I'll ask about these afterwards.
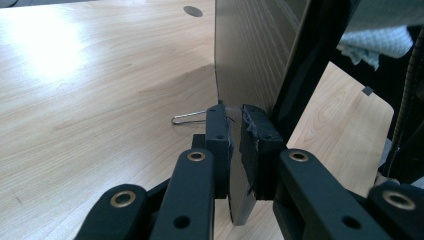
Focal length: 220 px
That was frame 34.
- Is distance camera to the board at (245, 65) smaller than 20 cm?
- Yes.
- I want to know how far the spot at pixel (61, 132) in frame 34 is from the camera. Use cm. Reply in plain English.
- About 24.9 cm.
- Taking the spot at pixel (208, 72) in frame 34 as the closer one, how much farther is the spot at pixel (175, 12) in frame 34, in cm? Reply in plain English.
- Approximately 9.6 cm.
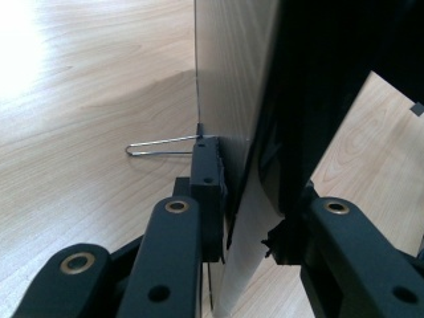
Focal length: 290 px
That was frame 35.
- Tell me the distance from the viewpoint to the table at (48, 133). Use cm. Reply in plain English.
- Maybe 26.1 cm.
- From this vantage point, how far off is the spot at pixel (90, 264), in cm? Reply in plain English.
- Around 6.0 cm.
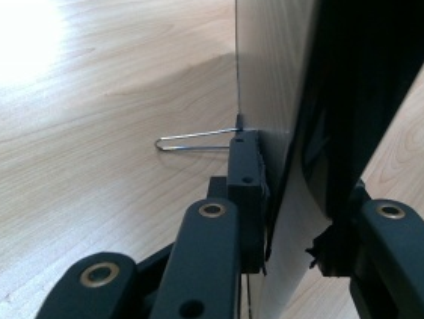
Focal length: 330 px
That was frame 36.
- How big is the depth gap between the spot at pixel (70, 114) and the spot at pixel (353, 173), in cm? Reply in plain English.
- It's 22.4 cm farther away.
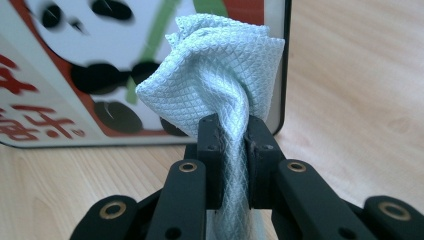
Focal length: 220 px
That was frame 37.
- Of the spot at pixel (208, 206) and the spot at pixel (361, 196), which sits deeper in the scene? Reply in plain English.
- It's the spot at pixel (361, 196).
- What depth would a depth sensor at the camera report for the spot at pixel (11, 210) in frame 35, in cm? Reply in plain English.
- Close to 21.4 cm.
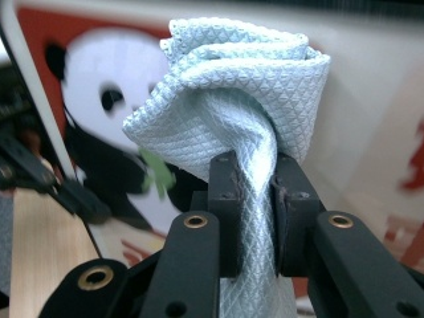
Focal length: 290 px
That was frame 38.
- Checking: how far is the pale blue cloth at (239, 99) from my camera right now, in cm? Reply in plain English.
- Somewhere near 8.5 cm.
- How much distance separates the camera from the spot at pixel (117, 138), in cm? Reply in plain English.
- Estimated at 16.1 cm.
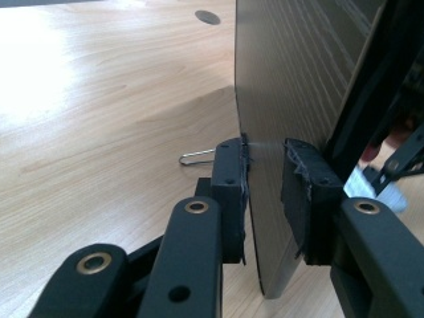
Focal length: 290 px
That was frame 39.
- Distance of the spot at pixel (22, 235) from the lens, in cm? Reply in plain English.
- 22.8 cm.
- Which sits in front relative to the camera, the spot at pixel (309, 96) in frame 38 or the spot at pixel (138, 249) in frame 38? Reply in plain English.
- Should be the spot at pixel (309, 96) in frame 38.
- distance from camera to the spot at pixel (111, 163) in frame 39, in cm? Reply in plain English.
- The spot at pixel (111, 163) in frame 39 sits about 28.8 cm away.
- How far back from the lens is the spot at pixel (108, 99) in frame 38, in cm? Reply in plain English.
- Roughly 14.9 cm.
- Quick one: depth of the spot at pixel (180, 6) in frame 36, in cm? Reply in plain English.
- 40.7 cm.
